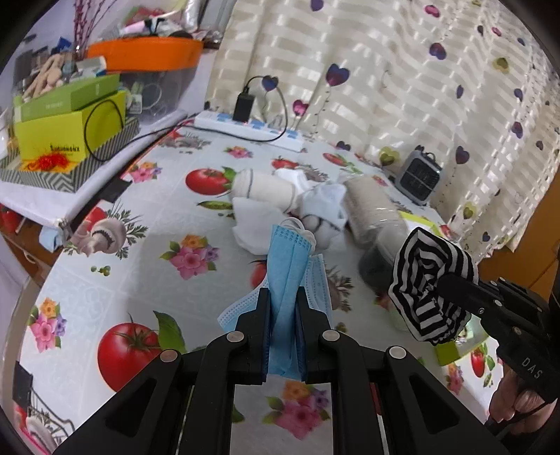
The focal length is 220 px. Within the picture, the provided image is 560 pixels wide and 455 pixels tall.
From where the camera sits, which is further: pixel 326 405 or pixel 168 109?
pixel 168 109

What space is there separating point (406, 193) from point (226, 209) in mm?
512

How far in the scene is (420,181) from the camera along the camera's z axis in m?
0.500

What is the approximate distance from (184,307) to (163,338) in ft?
0.113

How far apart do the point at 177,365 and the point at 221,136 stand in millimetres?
453

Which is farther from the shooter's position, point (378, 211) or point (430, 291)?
point (378, 211)

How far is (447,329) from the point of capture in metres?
0.107

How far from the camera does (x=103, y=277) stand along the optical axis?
154mm

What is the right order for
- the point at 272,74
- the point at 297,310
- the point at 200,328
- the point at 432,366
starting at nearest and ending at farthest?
the point at 297,310 → the point at 200,328 → the point at 432,366 → the point at 272,74

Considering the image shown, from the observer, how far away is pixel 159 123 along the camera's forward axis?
42.0cm

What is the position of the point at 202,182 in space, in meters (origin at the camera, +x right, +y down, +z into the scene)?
(-0.112, -0.066, 0.296)

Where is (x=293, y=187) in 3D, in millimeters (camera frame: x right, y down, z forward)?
(17, -52, 278)

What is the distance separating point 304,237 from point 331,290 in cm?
13.3

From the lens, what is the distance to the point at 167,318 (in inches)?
6.12

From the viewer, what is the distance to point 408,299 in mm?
139

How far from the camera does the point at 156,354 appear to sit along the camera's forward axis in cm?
13.1

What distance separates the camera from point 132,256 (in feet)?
0.599

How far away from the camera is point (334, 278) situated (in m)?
0.245

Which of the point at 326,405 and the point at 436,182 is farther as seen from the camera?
the point at 436,182

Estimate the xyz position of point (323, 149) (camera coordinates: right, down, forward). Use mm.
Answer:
(120, -215, 561)

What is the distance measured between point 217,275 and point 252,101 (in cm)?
39.3

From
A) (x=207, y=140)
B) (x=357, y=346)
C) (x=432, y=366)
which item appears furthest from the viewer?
(x=207, y=140)

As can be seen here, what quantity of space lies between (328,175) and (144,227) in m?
0.360
